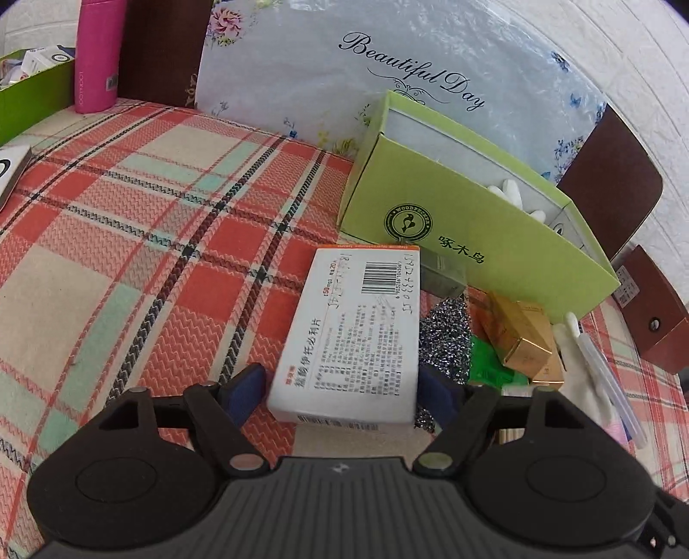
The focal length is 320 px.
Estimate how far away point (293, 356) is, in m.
0.141
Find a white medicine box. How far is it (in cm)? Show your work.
Location: (353, 340)
Edges: (289, 332), (418, 336)
Size in the image = sqrt((418 - 289)^2 + (336 - 332)^2) = 129 px
Physical size ≈ 6.0 cm
Depth = focal length * physical size / size in the image = 320 * 6.0 / 129 = 14.9 cm
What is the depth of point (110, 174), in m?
0.201
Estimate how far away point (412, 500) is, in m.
0.050
